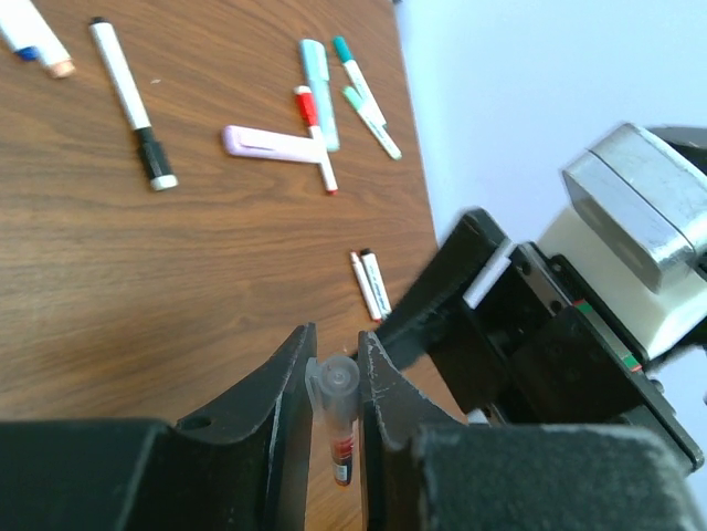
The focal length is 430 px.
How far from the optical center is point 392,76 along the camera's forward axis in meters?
0.636

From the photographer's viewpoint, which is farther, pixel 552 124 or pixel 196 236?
pixel 552 124

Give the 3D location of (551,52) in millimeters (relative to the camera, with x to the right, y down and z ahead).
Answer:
(278, -314, 619)

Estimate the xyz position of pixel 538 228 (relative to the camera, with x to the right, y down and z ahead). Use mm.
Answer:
(267, -61, 644)

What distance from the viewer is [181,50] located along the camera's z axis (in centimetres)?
32.5

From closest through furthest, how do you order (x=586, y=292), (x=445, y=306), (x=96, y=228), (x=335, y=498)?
(x=586, y=292), (x=445, y=306), (x=96, y=228), (x=335, y=498)

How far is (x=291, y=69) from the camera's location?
1.426 feet

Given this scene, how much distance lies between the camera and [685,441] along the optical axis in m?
0.130

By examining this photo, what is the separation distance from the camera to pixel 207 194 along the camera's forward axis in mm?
323

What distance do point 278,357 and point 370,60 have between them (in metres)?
0.564

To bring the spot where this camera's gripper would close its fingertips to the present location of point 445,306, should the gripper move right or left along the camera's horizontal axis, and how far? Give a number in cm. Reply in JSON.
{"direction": "right", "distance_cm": 4.6}

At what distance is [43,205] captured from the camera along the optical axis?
0.232 meters

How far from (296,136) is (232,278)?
169 mm

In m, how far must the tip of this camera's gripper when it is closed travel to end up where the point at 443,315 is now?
0.066

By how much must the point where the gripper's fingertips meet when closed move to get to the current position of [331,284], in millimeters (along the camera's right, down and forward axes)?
(-20, -9, 285)

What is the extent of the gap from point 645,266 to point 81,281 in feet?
0.881

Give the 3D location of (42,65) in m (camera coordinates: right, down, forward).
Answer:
(-0.181, -0.115, 0.242)

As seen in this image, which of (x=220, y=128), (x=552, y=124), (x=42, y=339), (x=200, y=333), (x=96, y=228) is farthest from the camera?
(x=552, y=124)

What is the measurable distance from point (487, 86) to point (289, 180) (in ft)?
1.408

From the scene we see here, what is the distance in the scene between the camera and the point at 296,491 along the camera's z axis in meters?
0.092

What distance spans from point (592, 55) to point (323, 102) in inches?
15.99

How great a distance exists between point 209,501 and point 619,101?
27.27 inches

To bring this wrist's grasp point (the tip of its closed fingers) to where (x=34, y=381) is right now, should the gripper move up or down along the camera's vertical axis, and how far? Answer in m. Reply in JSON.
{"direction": "down", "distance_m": 0.032}

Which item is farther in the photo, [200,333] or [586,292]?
[200,333]

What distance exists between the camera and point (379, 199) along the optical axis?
1.778 ft

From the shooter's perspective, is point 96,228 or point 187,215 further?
point 187,215

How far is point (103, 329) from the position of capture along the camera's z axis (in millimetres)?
247
